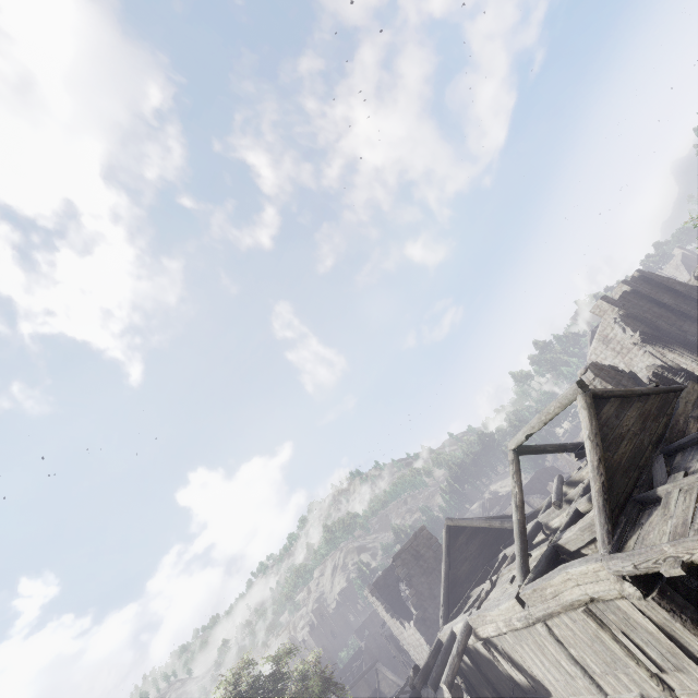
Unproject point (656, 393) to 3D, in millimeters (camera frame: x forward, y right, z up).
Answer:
(12219, 10749, -1546)

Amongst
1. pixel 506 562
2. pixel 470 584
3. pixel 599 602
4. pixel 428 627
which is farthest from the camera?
pixel 428 627

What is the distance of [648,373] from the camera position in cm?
2080

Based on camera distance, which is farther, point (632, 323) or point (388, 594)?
point (388, 594)

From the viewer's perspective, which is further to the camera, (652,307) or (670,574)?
(652,307)

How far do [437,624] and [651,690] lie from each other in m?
20.5

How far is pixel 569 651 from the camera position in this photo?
10.4 m

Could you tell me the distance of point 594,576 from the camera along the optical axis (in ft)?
28.0

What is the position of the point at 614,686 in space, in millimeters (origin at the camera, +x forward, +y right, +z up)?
(9477, 7211, -9166)

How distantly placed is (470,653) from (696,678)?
34.8ft

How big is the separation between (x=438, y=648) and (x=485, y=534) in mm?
6794

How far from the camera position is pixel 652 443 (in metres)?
10.8

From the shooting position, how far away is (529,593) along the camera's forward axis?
1081cm

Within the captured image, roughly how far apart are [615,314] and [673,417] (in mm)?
19102

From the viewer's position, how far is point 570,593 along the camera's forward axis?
938 cm

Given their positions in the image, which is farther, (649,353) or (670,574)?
(649,353)

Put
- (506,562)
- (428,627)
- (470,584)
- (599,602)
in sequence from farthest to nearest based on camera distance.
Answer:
1. (428,627)
2. (470,584)
3. (506,562)
4. (599,602)

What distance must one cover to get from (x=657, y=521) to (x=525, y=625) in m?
6.40

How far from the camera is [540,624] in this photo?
10.9 m

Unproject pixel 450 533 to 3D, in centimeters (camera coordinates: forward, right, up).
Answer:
(2158, 630, -1143)

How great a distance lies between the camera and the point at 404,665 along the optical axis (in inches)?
1588

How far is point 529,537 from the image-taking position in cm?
1748

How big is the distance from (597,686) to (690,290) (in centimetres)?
3684
